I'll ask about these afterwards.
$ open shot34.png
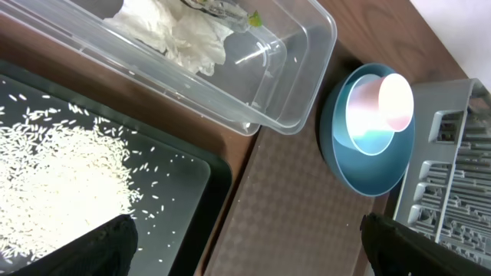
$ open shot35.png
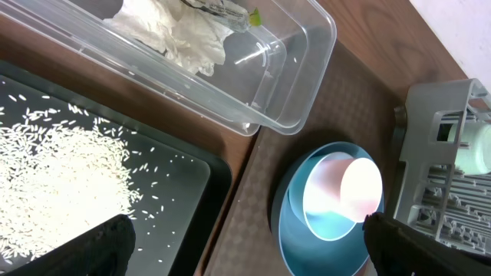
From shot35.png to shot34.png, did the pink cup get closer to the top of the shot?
Yes.
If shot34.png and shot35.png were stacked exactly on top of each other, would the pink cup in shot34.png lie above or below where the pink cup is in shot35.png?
Above.
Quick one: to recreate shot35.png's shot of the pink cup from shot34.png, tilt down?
No.
